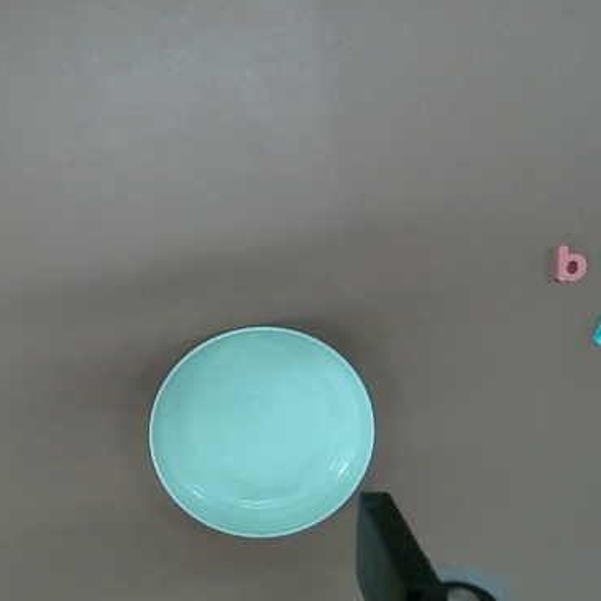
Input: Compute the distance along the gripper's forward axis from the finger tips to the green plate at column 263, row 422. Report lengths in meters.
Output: The forward distance from the fingertips along the gripper's pointing direction to the green plate at column 263, row 422 is 0.403 meters.
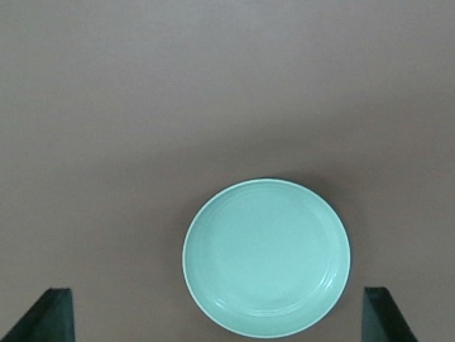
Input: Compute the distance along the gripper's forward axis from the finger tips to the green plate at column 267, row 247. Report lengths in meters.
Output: The forward distance from the fingertips along the gripper's pointing direction to the green plate at column 267, row 247 is 0.419 meters.
